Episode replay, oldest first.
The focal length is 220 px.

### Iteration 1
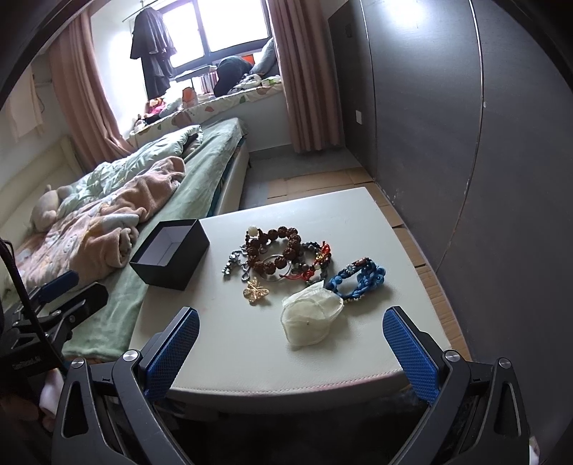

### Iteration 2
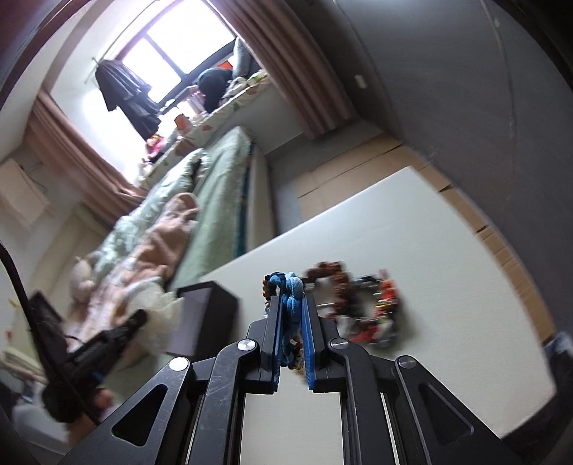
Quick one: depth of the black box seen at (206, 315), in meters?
Approx. 0.261 m.
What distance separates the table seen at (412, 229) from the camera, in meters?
Approx. 0.233 m.
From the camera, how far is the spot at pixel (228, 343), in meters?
Approx. 0.280 m.
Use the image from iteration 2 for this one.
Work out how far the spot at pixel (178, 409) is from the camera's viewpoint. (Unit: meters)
Approx. 0.045 m.
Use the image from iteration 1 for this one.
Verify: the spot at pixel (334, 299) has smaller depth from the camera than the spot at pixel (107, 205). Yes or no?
Yes.
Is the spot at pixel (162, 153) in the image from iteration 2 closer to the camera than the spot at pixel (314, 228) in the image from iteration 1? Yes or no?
No.
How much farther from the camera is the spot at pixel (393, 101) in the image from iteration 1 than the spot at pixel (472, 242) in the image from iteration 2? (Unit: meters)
0.562 m.
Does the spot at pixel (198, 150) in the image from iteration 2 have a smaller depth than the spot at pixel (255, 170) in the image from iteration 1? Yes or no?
Yes.
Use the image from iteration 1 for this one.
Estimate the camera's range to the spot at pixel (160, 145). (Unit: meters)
Approx. 0.865 m.
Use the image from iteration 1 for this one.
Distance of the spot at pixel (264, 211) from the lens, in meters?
Approx. 0.442 m.
